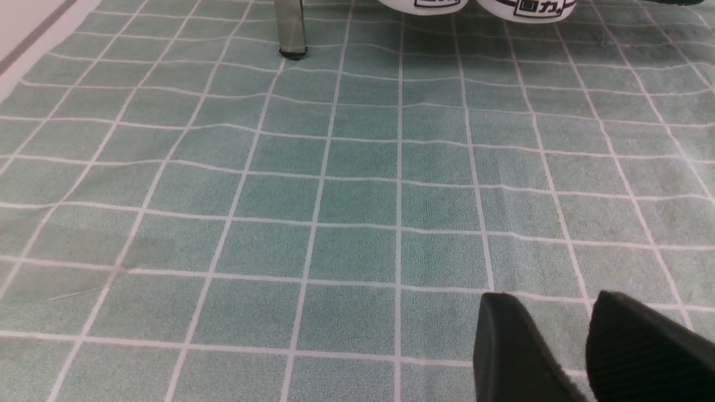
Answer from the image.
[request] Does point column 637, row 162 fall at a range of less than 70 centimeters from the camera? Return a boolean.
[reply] True
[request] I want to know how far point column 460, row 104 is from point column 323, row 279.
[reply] Around 19.0 centimeters.
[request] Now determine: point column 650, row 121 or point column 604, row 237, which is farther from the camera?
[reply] Point column 650, row 121.
